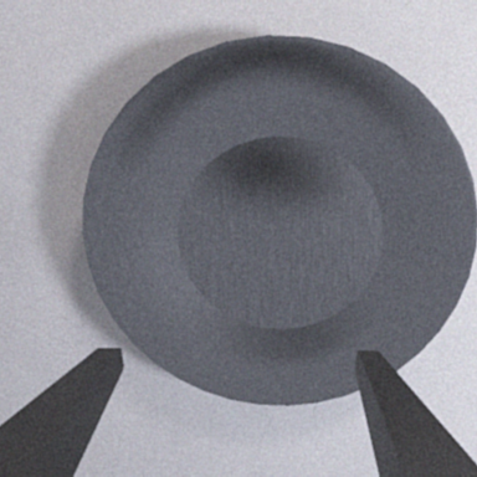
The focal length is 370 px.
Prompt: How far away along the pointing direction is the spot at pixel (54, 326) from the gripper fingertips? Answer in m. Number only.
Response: 0.113

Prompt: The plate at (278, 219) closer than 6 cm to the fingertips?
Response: No.

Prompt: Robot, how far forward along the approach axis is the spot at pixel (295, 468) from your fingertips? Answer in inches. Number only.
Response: 4.2

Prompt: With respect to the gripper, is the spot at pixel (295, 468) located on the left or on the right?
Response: right

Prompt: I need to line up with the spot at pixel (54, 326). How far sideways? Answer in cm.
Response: left: 13.4

